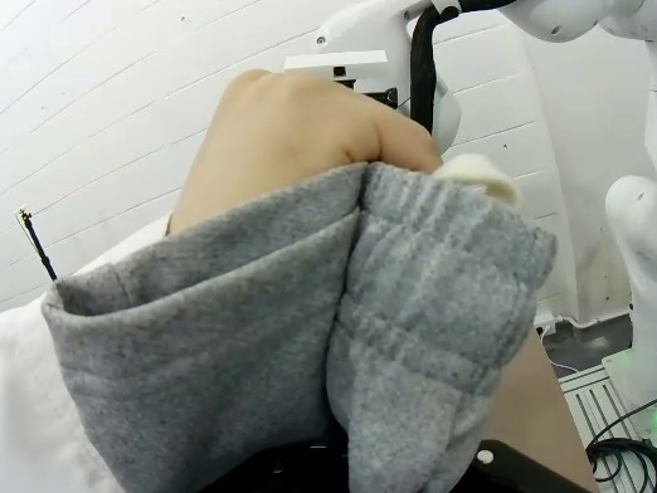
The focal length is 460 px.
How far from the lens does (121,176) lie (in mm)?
1858

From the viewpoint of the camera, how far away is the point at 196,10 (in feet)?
5.084

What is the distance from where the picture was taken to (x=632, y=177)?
0.612 metres

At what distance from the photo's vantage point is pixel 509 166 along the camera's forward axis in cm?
166.3

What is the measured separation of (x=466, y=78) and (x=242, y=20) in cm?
86.9

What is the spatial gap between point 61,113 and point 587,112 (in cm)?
221.7

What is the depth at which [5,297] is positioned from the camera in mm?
2250

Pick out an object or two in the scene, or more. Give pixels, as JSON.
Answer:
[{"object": "fist", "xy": [296, 132]}, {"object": "grey cloth", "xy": [308, 360]}]

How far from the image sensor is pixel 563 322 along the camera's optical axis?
180.2cm

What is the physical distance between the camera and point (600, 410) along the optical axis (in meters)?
0.674

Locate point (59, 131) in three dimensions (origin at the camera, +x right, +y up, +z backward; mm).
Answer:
(-1234, 531, -1797)

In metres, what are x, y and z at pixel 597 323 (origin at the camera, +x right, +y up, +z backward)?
(1.144, -0.327, -1.690)

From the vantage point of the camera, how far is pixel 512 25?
1465 millimetres

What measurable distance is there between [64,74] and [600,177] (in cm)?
230.7

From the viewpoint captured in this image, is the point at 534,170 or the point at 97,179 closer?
the point at 534,170

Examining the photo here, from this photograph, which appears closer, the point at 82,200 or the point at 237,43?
the point at 237,43

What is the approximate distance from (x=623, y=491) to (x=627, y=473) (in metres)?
0.036
